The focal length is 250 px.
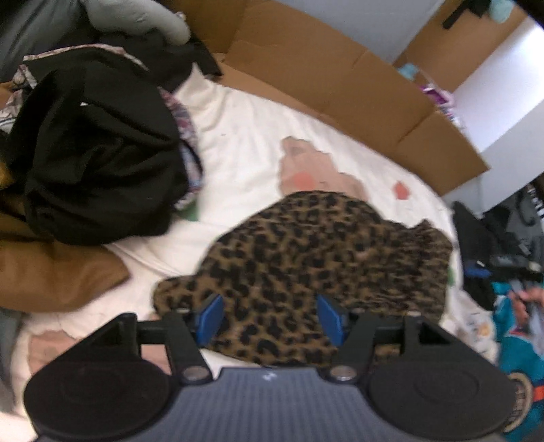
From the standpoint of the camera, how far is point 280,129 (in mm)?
436

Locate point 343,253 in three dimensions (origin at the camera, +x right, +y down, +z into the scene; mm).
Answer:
(98, 22, 325)

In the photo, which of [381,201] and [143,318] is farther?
[381,201]

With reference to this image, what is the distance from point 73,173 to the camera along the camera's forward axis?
0.151m

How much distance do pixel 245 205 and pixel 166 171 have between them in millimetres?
122

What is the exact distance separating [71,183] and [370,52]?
0.572 meters

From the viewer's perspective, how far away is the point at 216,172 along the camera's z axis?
0.341m

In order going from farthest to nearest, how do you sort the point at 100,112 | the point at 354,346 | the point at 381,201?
the point at 381,201 > the point at 100,112 > the point at 354,346

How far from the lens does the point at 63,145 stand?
135 mm

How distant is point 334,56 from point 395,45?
186 millimetres

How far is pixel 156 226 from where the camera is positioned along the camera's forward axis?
0.260 meters

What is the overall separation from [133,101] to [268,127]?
0.260 meters

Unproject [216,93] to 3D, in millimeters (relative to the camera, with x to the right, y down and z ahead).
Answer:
(-100, -269, 407)

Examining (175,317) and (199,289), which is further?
(199,289)

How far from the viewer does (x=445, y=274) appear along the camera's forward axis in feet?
1.202

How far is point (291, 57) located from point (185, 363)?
609mm

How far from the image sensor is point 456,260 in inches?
19.57

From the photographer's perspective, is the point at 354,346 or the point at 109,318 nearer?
the point at 354,346

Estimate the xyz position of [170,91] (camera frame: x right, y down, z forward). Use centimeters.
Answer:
(-15.2, -22.3, 31.7)

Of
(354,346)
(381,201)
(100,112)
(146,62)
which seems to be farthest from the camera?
(381,201)

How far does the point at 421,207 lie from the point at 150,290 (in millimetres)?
578

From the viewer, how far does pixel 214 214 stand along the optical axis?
1.034 ft

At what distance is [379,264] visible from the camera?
0.353 m
